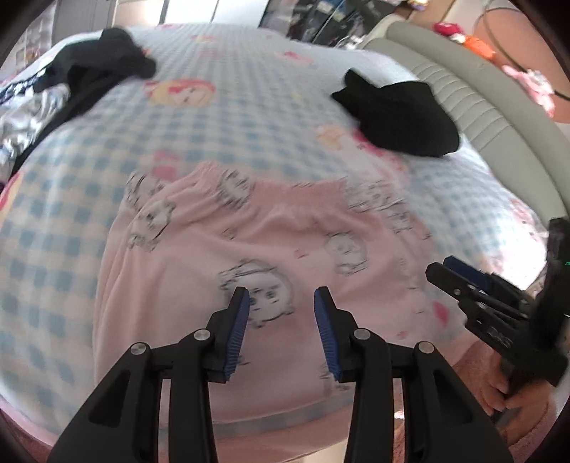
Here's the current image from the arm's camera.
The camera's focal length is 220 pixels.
Please tell me the depth of the blue-checked bedspread at x=231, y=116 as seen from the camera. I need it in inches. Round it.

10 inches

i need the depth for the folded black garment at x=399, y=113
I need it in inches. Round it.

14 inches

Depth reading at the spot at pixel x=190, y=93 in inches? Round it.

10 inches

Estimate the camera's range to the spot at pixel x=335, y=269. I need it in inches. Round it.

6 inches

Estimate how far from the lens the spot at pixel x=267, y=116 is. I need it in inches. Round it.

11 inches

Need depth of the spot at pixel x=330, y=146 from the camera. I need it in inches. Round it.

12 inches

How much distance lies between the spot at pixel x=330, y=146 and the blue-checked bedspread at x=231, y=116, point to point in inches? Round it.

6 inches

